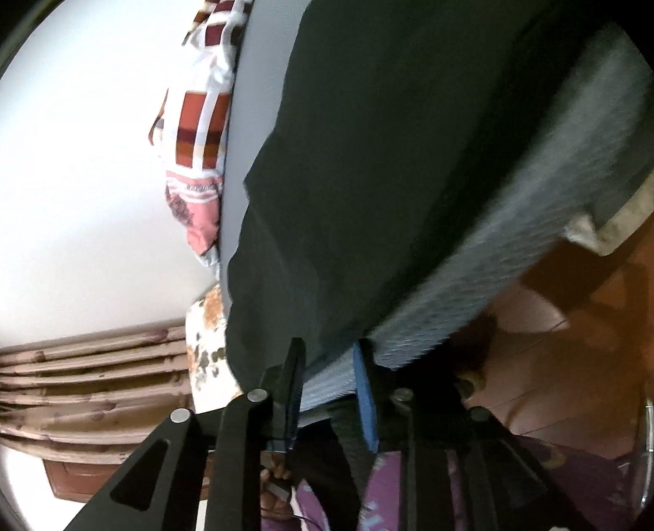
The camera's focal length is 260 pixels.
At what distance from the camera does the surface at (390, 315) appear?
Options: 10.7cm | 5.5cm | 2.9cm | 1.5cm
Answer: 10.7cm
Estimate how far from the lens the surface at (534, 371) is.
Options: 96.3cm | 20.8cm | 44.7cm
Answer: 44.7cm
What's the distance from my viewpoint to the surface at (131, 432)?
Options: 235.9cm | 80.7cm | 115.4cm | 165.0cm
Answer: 80.7cm
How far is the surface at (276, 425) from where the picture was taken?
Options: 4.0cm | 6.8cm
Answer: 6.8cm
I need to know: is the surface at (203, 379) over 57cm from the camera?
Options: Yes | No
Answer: Yes
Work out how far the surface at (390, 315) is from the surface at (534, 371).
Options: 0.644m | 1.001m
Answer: 0.644m
